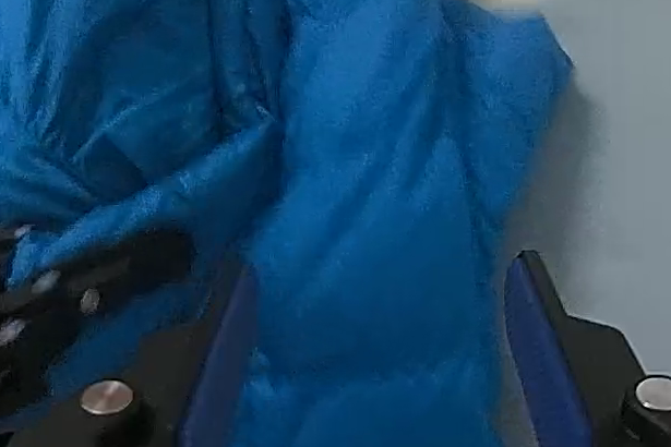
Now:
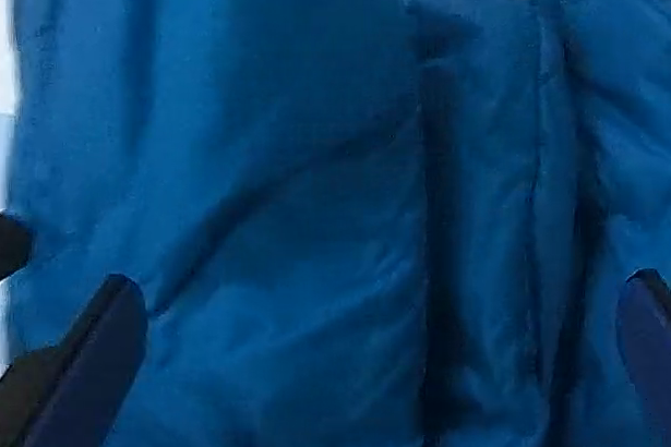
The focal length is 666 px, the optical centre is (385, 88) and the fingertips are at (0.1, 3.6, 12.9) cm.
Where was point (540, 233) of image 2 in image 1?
[254, 26]
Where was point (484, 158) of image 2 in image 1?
out of view
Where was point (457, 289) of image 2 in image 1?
[221, 66]
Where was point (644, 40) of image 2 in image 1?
out of view
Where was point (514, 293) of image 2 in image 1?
[244, 60]
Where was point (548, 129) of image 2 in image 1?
out of view
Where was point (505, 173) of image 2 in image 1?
out of view
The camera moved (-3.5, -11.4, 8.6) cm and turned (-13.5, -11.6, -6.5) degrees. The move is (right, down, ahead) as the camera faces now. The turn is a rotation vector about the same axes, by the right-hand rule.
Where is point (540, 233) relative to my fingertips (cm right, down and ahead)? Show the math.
Match in image 1: (254, 26)
Lens distortion: small
Corrected for the turn = (254, 26) rotated by (13.5, 11.6, 6.5) degrees = (405, -144)
Shift in y = -144 − 233 = -377 px
Pixels from centre = -144 − 88 = -232 px
Depth = (focal length × move down − pixels from centre × move ahead) ÷ shift = (666 × (-11.4) − (-232) × 8.6) ÷ (-377) = (-7592.4 − (-1995.2)) ÷ (-377) = -5597.2 ÷ (-377) = 14.8 cm
Right of the camera ≈ 3.6 cm
Down from the camera ≈ 3.4 cm
From the fingertips = (right, down, depth) − fingertips = (3.6, 3.4, 14.8) − (0.1, 3.6, 12.9) = (3.5, -0.2, 1.9) cm
Would the fingertips close on that exact spot? no
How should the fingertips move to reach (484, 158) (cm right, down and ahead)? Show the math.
Match in image 1: out of view, so can't triangulate
Depth by eye ≈ 15.9 cm
Right of the camera = (x − centre x) × depth ÷ focal length = (484 − 385) × 15.9 ÷ 666 = 2.4 cm
Down from the camera = (y − centre y) × depth ÷ focal length = (158 − 88) × 15.9 ÷ 666 = 1.7 cm
From the fingertips = (right, down, depth) − fingertips = (2.4, 1.7, 15.9) − (0.1, 3.6, 12.9) = (2.3, -1.9, 3.0) cm
Would the fingertips close on that exact spot? no
